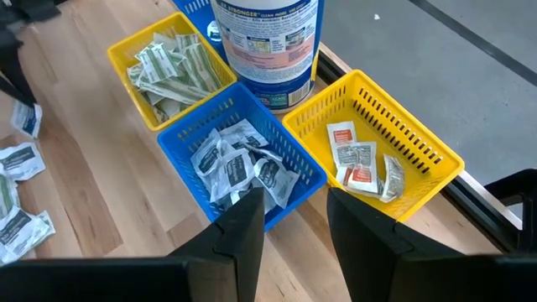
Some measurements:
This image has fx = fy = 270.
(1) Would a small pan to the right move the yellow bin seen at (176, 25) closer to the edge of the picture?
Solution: yes
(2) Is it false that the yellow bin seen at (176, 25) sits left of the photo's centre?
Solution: no
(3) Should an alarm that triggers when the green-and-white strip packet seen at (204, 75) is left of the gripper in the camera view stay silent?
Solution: no
